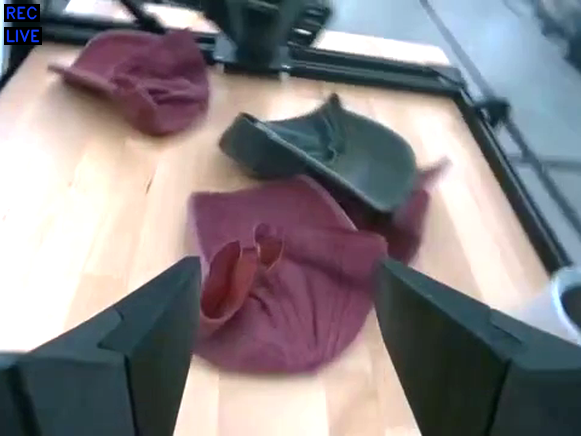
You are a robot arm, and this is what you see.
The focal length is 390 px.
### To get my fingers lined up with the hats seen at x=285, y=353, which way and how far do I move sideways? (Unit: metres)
right 0.023

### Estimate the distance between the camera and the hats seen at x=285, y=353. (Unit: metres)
0.347

